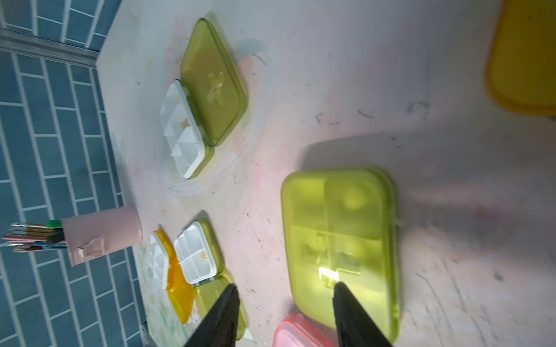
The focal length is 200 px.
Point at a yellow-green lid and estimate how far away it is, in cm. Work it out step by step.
Location: (211, 81)
Opposite edges: (192, 33), (230, 131)
Size in the image = √((230 - 192)² + (131 - 33)²) = 105 px
Physical size ≈ 10.0 cm
Depth = focal length · physical size / size in the image = 200 · 10.0 / 105 = 19.0 cm
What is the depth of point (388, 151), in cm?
11.0
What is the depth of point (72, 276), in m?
0.49
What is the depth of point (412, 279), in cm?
11.3
